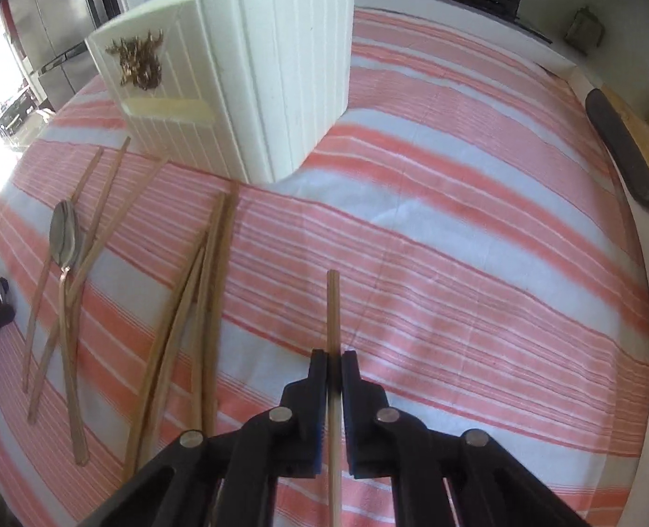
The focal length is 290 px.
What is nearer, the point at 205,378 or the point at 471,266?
the point at 205,378

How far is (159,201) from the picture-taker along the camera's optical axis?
17.4cm

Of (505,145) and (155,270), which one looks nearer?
(155,270)

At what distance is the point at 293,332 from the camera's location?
0.450ft

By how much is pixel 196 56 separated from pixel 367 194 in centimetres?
12.4

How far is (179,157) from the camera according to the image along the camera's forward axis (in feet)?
0.590

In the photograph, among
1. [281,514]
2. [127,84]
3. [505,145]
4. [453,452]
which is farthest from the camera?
[505,145]

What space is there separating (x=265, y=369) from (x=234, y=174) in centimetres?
11.9

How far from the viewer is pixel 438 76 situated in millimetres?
245

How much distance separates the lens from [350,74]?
23.9 centimetres

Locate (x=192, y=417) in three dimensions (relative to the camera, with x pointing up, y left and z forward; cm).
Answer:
(-7.4, 6.5, 11.5)

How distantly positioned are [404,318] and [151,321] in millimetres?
137

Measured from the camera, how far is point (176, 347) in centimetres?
13.1

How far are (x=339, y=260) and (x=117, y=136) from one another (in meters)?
0.263

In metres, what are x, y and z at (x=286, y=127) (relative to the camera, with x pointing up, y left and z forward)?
(0.076, 0.021, 0.147)

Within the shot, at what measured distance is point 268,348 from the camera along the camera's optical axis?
134 millimetres

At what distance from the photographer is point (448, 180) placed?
0.579 feet

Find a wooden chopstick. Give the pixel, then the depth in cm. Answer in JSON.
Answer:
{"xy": [333, 304], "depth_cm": 13.7}
